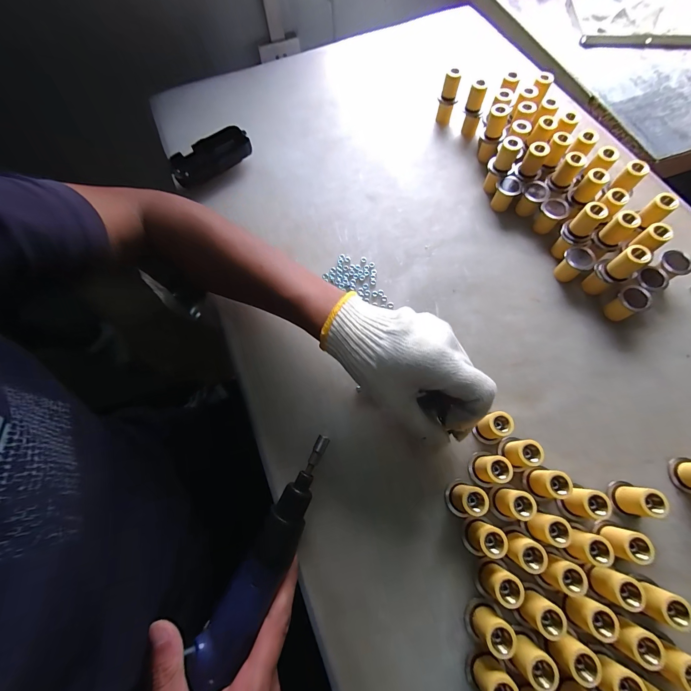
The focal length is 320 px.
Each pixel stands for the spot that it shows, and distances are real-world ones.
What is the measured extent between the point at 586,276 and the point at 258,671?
0.47 metres

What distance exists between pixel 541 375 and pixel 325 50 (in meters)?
0.65

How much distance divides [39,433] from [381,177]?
0.45m

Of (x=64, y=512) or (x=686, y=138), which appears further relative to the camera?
(x=686, y=138)

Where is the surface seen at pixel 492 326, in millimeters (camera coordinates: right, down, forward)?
(162, -21, 348)

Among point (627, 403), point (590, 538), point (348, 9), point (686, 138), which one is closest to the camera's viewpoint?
point (590, 538)

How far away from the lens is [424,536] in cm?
27.7

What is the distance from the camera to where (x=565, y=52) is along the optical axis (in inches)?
21.10

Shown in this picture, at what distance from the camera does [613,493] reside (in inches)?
11.26

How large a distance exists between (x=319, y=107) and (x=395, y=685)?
0.68m

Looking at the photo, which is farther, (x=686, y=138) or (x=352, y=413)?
(x=686, y=138)

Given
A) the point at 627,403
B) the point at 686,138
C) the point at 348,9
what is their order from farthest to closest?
the point at 348,9
the point at 686,138
the point at 627,403

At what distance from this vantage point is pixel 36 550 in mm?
200

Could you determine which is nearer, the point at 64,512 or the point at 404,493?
the point at 64,512

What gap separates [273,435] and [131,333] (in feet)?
2.33

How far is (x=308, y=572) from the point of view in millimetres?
265

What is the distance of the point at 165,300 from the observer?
1.808ft

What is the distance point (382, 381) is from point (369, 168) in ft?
1.12

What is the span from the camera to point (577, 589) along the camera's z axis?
0.788ft

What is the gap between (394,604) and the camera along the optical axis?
256mm

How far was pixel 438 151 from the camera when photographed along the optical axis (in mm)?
455

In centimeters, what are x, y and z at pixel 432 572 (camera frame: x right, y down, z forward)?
(7.3, 19.2, 26.6)

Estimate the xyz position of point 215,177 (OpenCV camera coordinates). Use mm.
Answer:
(-182, -235, 440)
